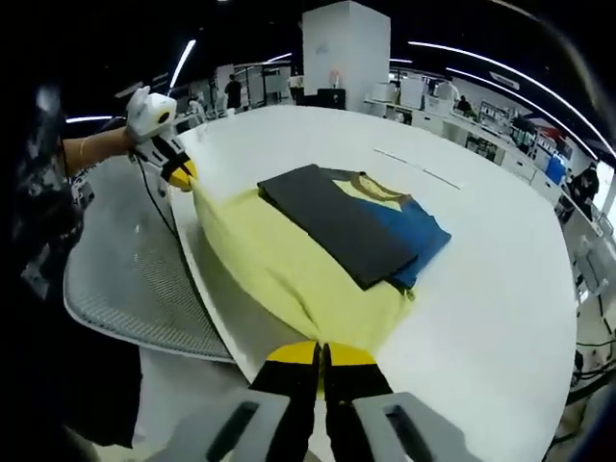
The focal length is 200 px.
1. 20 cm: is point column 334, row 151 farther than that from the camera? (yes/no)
Yes.
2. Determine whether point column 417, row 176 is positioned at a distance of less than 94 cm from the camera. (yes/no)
Yes.
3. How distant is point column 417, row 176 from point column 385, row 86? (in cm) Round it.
About 244 cm.
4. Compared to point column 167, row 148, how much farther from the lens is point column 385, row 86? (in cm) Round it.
About 163 cm.
